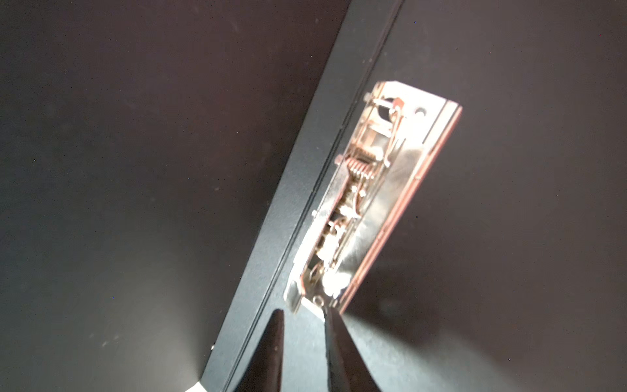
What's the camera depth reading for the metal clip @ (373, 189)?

8.9 centimeters

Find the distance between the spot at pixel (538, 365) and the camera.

7.5 centimeters

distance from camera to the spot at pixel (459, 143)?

7.7 centimeters

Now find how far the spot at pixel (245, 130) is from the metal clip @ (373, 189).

5.5 centimeters

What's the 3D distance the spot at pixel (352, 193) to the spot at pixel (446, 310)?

5.5 centimeters

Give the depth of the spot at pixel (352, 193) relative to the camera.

9.2 centimeters

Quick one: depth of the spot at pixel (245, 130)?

8.1 centimeters

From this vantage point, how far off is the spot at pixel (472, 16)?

7.2 centimeters

